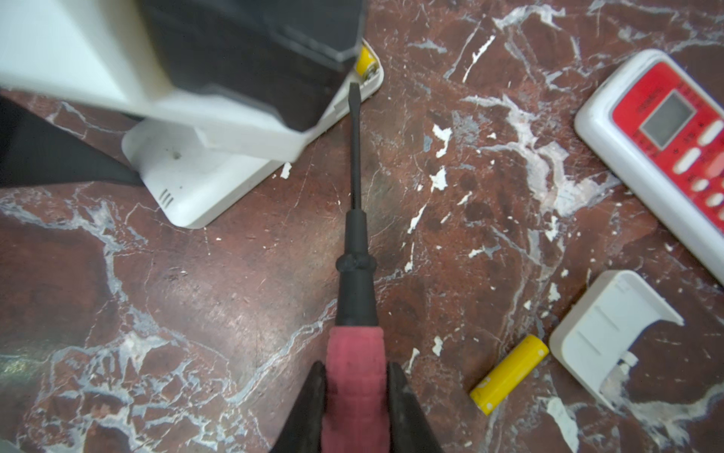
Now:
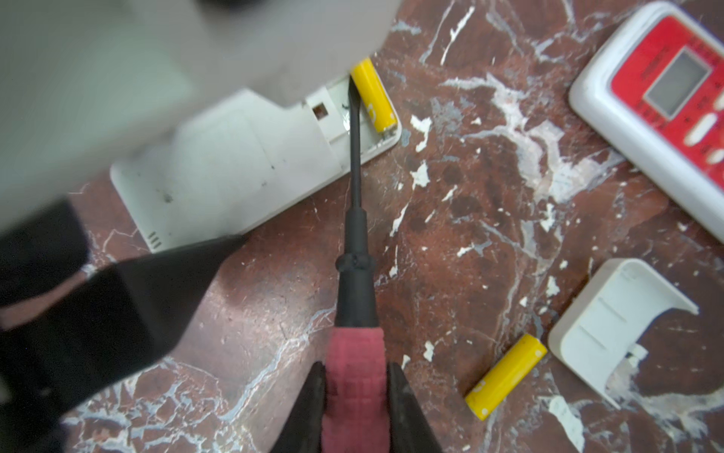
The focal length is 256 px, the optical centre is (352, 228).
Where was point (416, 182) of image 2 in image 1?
[435, 185]
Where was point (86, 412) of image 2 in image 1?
[86, 386]
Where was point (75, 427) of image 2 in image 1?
[74, 401]
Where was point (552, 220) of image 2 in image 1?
[556, 231]
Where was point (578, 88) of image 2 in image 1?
[583, 115]
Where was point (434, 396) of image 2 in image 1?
[441, 391]
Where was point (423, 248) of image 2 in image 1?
[438, 247]
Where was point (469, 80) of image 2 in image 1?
[487, 98]
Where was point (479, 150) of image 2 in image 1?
[493, 161]
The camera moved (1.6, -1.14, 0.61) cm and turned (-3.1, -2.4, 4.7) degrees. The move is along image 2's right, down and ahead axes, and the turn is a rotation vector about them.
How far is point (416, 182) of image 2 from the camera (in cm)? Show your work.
Same point in image 1: (435, 185)
Lens distortion: small
Without the rotation = (435, 185) rotated by (3.1, 2.4, -4.7) degrees = (444, 163)
Shift in x = 444 - 416 = 28 px
Pixels from centre = 444 - 352 = 92 px
Depth = (focal length · move right - pixels from centre · move ahead) / shift = (256 · 1.6 - 92 · 0.61) / 28 = (409.6 - 56.12) / 28 = 353.48 / 28 = 12.6 cm
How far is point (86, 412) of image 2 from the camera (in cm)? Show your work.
Same point in image 1: (86, 386)
Lens distortion: small, but non-square pixels can throw off triangulation
Estimated depth ≈ 13.1 cm
